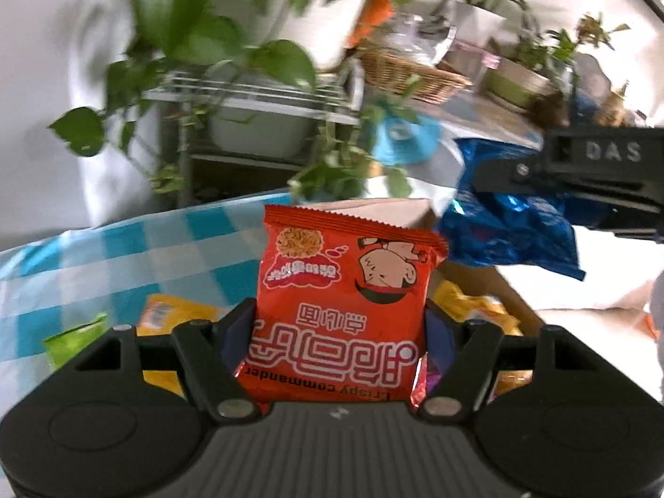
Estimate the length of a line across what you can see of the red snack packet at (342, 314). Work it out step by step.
Physical size ≈ 6.6 cm
Edge pixels: (257, 300), (423, 328)
Size in the image = √((423 − 257)² + (328 − 300)²) = 168 px
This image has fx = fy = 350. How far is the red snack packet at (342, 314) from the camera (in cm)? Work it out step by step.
Distance from the camera = focal length × physical size ÷ size in the image = 350 × 6.6 ÷ 168 = 13.8 cm
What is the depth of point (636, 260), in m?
0.761
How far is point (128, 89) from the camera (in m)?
0.306
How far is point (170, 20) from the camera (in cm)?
20.5
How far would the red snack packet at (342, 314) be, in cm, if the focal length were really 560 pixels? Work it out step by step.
Distance from the camera = focal length × physical size ÷ size in the image = 560 × 6.6 ÷ 168 = 22.0 cm
